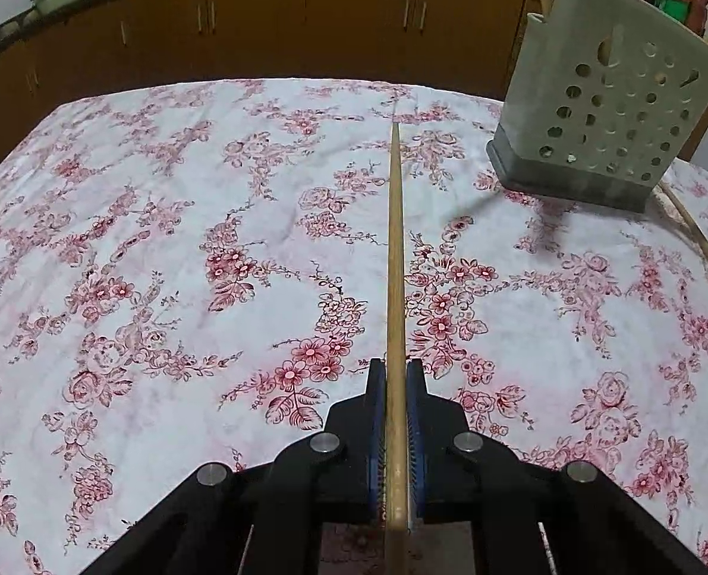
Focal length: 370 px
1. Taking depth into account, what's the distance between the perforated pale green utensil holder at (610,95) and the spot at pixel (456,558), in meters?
0.235 m
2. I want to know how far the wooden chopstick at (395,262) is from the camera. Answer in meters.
I'd say 0.152 m.
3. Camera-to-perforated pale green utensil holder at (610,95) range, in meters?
It's about 0.149 m away.
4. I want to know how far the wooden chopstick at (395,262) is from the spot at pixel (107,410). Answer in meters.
approx 0.135 m
